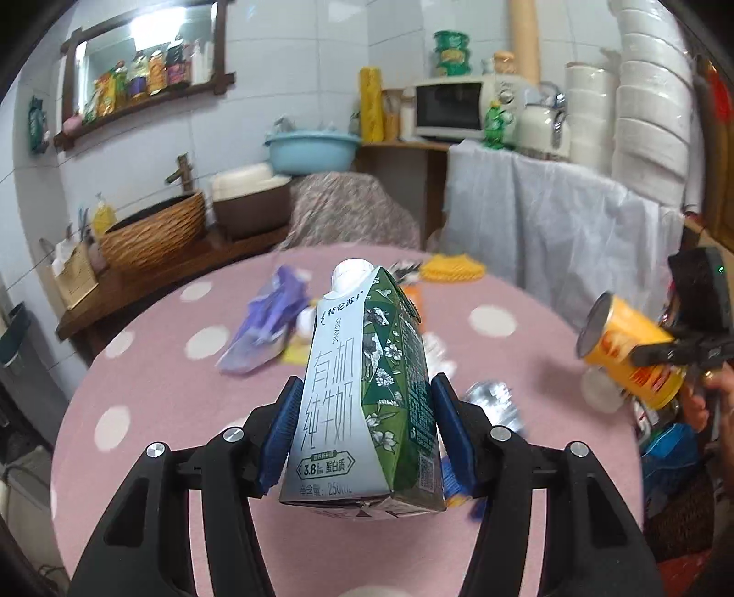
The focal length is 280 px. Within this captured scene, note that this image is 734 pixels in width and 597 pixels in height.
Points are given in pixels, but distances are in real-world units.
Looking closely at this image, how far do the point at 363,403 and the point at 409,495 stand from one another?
34 mm

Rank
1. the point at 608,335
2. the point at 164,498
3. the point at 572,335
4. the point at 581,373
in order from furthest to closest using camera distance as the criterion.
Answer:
the point at 572,335, the point at 581,373, the point at 608,335, the point at 164,498

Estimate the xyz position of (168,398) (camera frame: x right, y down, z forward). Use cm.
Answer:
(-24.3, 11.0, 26.4)

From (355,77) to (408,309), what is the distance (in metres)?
1.445

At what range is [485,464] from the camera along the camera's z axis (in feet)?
0.217

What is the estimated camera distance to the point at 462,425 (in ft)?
0.265

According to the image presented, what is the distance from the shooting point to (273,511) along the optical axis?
174 mm

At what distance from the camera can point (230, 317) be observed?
0.397 meters

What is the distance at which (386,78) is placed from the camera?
39.76 inches

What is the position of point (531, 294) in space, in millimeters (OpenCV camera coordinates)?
(456, -36, 696)

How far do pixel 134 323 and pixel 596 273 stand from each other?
39.40 inches

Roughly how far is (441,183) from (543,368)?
3.229 ft

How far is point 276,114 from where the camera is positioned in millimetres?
941

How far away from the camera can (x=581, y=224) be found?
0.522 metres

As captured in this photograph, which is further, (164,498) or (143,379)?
(143,379)

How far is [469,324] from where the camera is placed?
36.6 cm

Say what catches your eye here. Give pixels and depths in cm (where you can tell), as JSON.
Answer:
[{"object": "crushed clear bottle", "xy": [496, 400]}, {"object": "cloth-draped counter", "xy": [551, 207], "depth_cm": 57.8}, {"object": "covered chair", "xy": [349, 211], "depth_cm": 85.4}, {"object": "pink dotted table", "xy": [161, 391], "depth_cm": 27.3}, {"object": "can", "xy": [629, 349]}, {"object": "wicker basket", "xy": [156, 230], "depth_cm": 54.8}]

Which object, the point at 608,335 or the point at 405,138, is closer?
the point at 608,335
